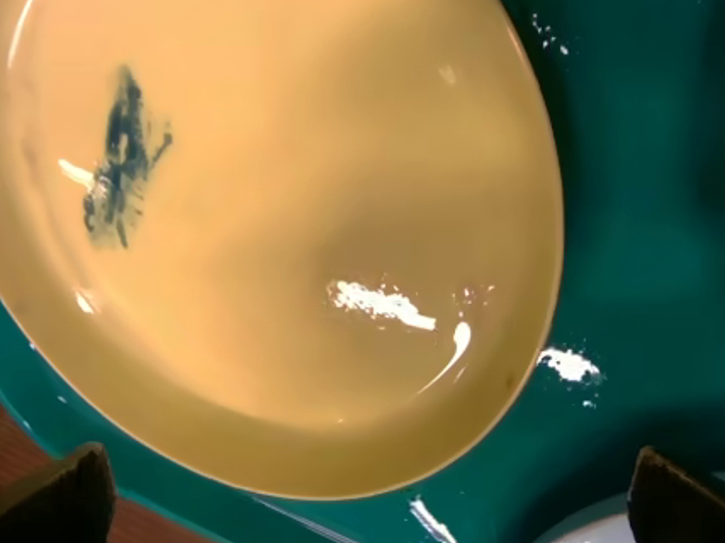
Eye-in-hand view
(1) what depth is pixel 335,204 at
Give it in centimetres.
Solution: 15.1 centimetres
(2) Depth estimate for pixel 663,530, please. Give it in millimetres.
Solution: 84 millimetres
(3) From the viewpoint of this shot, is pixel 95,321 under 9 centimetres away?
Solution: no
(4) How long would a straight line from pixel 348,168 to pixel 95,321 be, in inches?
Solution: 4.7 inches
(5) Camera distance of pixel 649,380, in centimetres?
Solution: 14.3 centimetres
